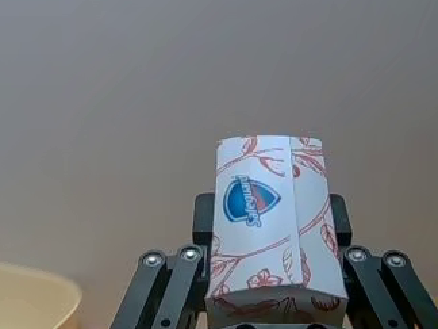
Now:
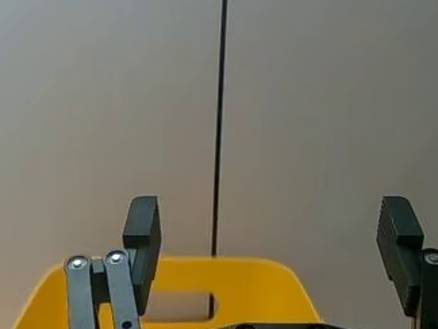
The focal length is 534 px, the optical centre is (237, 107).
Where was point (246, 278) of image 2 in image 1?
out of view
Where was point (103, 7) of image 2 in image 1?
out of view
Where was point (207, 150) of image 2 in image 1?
out of view
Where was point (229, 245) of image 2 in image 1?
out of view
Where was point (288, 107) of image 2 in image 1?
out of view
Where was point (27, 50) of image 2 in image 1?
[367, 71]
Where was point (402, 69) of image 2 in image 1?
out of view
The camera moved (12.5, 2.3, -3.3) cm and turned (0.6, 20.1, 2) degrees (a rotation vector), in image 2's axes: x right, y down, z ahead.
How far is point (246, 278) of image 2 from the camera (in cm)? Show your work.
In image 1: out of view, so can't triangulate
Estimated depth ≈ 46.1 cm
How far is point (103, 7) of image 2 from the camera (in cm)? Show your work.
In image 1: out of view, so can't triangulate
Estimated depth ≈ 42.9 cm
